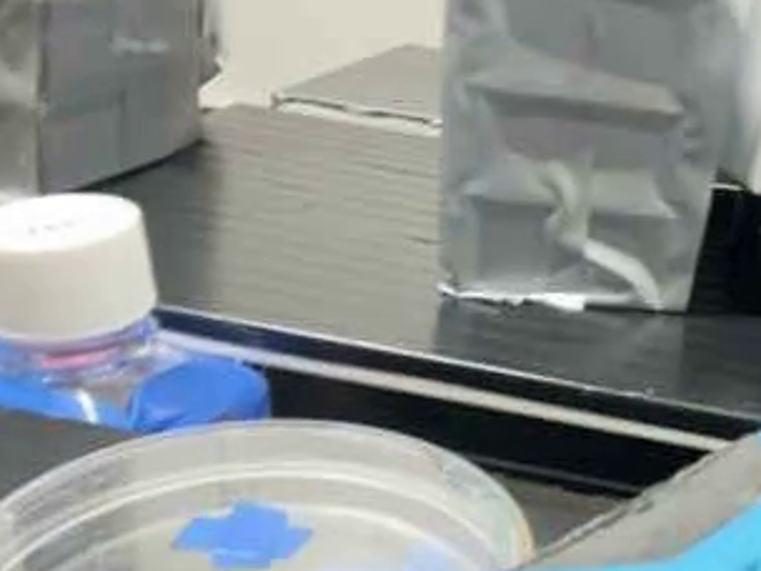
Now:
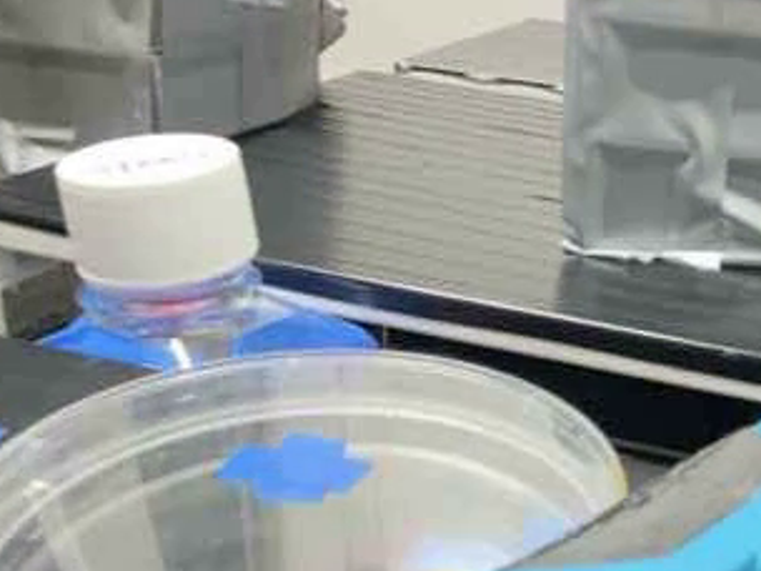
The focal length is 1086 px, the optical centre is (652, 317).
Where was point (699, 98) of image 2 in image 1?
[563, 159]
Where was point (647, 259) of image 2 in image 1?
[517, 301]
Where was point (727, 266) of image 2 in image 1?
[590, 307]
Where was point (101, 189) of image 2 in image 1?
[11, 252]
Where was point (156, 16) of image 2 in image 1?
[44, 67]
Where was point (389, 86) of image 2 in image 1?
[267, 121]
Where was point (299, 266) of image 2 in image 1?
[193, 312]
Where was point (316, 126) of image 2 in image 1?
[197, 165]
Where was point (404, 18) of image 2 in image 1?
[275, 32]
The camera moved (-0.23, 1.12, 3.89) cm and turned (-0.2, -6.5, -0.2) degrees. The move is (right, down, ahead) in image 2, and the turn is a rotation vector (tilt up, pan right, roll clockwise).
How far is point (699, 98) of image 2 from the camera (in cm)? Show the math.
In image 1: (563, 159)
Lens distortion: small
With the camera's turn undone = (563, 159) rotated by (0.2, 6.5, 0.2) degrees = (687, 155)
Shift in y = 155 − 98 = 57 px
Pixels from centre = 155 − 317 = -162 px
Depth = (focal length × move down − pixels from centre × move ahead) ÷ shift = (1086 × 1.12 − (-162) × 3.89) ÷ 57 = (1216.32 − (-630.18)) ÷ 57 = 1846.5 ÷ 57 = 32.4 cm
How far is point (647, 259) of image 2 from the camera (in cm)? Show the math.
In image 1: (517, 301)
Lens distortion: small
With the camera's turn undone = (517, 301) rotated by (0.2, 6.5, 0.2) degrees = (641, 297)
Shift in y = 297 − 259 = 38 px
Pixels from centre = 297 − 317 = -20 px
Depth = (focal length × move down − pixels from centre × move ahead) ÷ shift = (1086 × 1.12 − (-20) × 3.89) ÷ 38 = (1216.32 − (-77.8)) ÷ 38 = 1294.12 ÷ 38 = 34.1 cm
